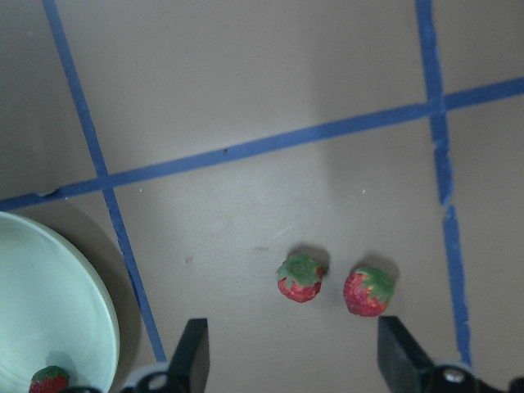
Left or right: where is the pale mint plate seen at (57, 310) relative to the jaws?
Left.
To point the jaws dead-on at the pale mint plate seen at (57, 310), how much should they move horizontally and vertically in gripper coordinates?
0.189 meters to the left; 0.055 meters down.
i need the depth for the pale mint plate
0.323 meters.
